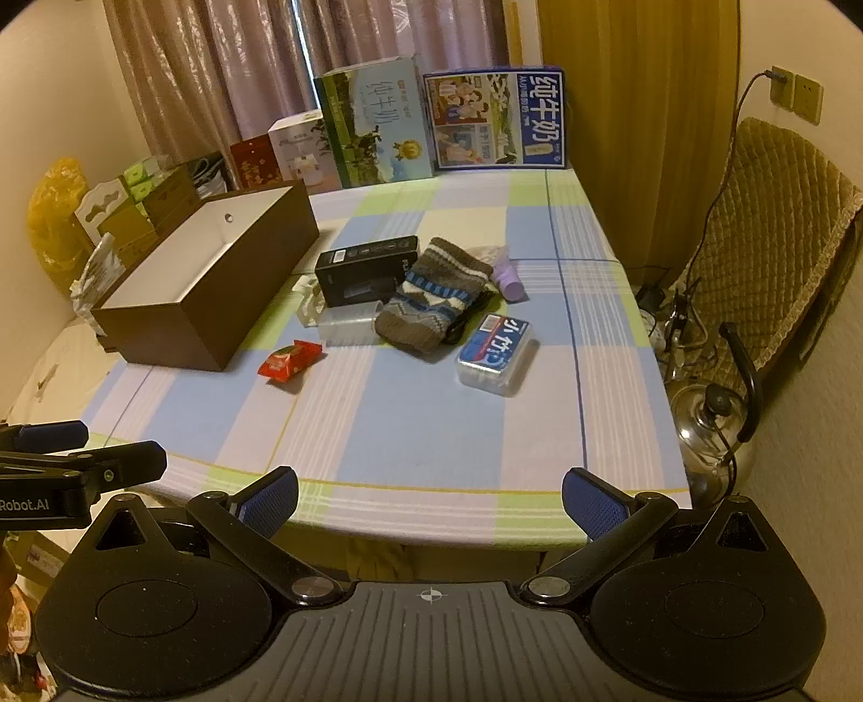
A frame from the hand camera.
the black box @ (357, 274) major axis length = 11.6 cm
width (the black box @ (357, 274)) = 7.2 cm
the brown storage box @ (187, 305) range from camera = 40.5 cm
